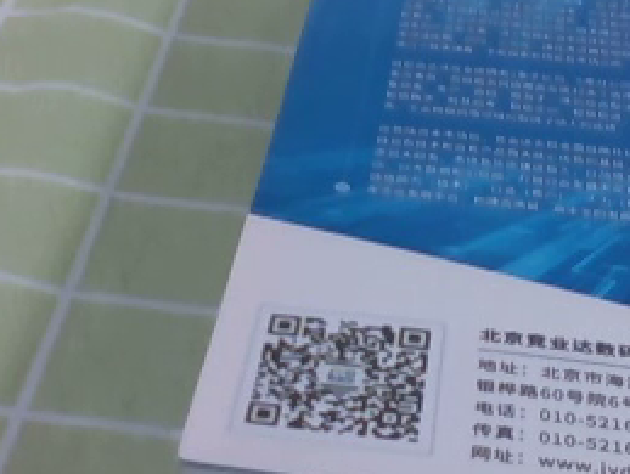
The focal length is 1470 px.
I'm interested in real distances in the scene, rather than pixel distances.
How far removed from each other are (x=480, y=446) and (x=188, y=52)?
22.0cm

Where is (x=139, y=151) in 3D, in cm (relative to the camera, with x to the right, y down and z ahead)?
(-4.4, -2.1, 37.4)

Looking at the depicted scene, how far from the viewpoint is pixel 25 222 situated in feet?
1.142

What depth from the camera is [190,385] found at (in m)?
0.307

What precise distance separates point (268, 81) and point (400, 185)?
5.53 inches

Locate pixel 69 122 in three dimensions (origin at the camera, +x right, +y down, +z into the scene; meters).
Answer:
(-0.063, -0.029, 0.383)

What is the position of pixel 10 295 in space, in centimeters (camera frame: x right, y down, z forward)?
(-6.7, 1.3, 32.7)

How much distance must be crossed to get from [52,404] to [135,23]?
157 mm

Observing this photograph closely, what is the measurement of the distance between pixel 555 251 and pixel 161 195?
0.131 metres

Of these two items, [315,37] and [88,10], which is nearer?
[315,37]

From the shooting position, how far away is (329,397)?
226 mm

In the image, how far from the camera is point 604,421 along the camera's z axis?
224mm

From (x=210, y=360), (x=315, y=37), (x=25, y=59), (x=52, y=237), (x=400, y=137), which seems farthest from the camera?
(x=25, y=59)

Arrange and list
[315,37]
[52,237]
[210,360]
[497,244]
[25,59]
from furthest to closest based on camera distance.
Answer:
[25,59] → [52,237] → [315,37] → [497,244] → [210,360]

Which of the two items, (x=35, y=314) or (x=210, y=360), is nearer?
(x=210, y=360)

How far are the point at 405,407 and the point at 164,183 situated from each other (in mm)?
153

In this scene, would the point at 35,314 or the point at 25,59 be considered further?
the point at 25,59

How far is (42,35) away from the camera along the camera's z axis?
41.7 centimetres

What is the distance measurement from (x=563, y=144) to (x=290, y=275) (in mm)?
66

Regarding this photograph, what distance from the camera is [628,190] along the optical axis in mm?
272

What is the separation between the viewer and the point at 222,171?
0.369 metres

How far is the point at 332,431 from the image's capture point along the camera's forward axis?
8.69 inches

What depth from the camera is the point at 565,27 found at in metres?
0.319
